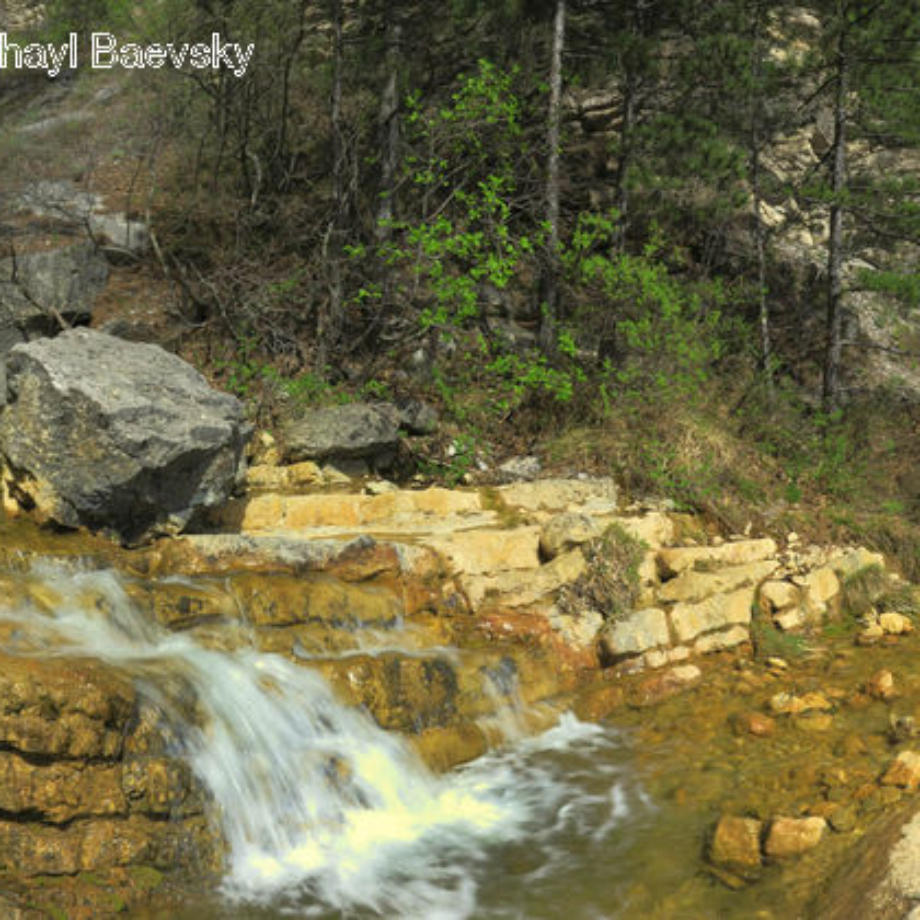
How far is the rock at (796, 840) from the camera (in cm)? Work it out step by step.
Edge pixels: (765, 834), (828, 832)
Physical size ≈ 36.9 cm
Size in the image = √((828 − 765)² + (834 − 832)²) = 63 px
Focal length ≈ 1020 px
Depth = focal length × physical size ÷ size in the image = 1020 × 36.9 ÷ 63 = 597.4 cm
